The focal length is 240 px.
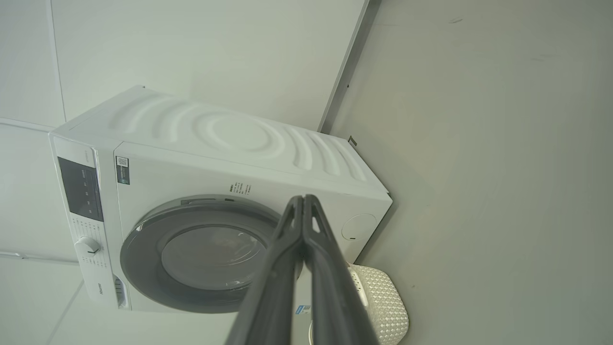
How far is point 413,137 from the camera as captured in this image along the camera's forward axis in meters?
0.693

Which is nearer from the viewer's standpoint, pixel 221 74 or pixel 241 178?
pixel 241 178

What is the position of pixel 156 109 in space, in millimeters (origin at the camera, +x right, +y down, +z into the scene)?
(-400, -160, 632)

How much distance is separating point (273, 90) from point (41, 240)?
1.498 metres

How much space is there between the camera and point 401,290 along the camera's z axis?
0.613 metres

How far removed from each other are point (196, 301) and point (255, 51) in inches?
37.81

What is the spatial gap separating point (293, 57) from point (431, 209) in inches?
32.88

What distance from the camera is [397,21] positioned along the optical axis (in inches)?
35.60

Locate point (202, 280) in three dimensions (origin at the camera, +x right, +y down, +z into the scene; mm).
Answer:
(-318, 342, 728)

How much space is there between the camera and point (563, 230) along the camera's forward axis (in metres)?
0.337

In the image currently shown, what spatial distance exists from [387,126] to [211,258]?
70.5cm

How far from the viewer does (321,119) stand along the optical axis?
1207 millimetres

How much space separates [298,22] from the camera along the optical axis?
99.0cm

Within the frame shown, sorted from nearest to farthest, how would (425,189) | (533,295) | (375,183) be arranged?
(533,295) < (425,189) < (375,183)

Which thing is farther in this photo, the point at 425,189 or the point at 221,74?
the point at 221,74

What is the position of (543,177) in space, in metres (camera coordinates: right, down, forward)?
(0.391, 0.013, 0.376)

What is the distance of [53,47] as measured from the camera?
865mm

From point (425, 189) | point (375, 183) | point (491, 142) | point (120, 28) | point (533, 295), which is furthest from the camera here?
point (120, 28)

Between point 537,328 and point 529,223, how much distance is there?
6.32 inches

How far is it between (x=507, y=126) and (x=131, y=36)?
1240 millimetres

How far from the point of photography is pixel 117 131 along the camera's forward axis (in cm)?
50.4

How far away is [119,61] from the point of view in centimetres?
93.3

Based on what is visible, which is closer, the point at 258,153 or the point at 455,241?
the point at 455,241
